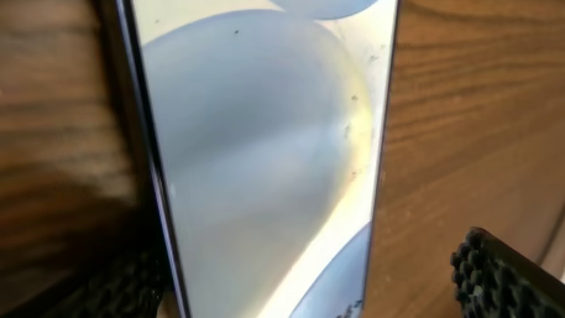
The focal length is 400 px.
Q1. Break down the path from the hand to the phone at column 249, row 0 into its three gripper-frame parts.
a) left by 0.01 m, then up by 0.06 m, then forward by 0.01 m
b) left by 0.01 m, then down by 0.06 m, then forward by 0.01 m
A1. a

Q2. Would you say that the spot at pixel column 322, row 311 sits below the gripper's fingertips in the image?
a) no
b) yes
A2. b

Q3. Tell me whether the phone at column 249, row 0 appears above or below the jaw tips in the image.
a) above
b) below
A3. a

